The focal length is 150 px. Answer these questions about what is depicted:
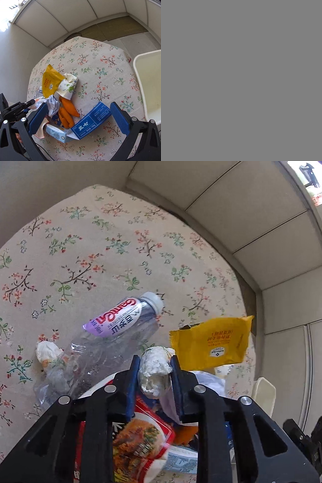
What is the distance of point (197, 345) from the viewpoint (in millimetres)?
179

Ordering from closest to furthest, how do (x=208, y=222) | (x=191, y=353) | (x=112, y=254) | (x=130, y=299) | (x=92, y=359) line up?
(x=92, y=359)
(x=130, y=299)
(x=191, y=353)
(x=112, y=254)
(x=208, y=222)

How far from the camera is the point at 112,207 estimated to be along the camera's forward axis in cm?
22.7

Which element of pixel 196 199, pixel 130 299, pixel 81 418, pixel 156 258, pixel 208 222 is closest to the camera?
pixel 81 418

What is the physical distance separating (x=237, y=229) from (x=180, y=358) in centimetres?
86.9

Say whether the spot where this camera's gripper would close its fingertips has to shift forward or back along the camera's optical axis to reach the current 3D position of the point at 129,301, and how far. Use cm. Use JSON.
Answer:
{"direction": "forward", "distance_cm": 2.4}

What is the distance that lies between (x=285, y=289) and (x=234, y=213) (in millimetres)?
620

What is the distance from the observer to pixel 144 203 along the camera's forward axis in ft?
0.874

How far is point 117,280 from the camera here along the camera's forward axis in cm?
20.3

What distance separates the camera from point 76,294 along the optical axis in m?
0.170

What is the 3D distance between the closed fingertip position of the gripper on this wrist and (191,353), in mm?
64

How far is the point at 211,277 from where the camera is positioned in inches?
12.22

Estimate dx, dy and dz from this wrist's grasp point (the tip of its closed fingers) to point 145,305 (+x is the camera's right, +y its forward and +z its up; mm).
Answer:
(-12, 28, 52)

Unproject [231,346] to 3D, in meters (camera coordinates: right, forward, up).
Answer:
(0.096, 0.191, -0.033)

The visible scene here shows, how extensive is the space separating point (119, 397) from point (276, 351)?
945mm

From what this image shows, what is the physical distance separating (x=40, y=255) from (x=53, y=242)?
0.028 metres

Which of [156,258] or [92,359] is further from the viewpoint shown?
[156,258]

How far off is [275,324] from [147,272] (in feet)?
3.068

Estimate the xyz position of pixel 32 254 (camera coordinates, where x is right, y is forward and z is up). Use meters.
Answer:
(-0.178, 0.142, 0.095)

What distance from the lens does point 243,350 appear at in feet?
0.621

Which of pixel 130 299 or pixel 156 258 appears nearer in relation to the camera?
pixel 130 299

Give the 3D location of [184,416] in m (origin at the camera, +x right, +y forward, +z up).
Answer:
(0.011, 0.063, -0.045)

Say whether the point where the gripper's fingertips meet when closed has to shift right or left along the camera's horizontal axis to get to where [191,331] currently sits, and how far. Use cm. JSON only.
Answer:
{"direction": "right", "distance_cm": 4.0}

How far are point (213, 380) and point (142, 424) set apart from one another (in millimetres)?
100

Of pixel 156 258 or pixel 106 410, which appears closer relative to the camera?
pixel 106 410

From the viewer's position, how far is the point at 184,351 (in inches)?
7.00

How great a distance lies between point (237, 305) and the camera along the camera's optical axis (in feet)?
1.188
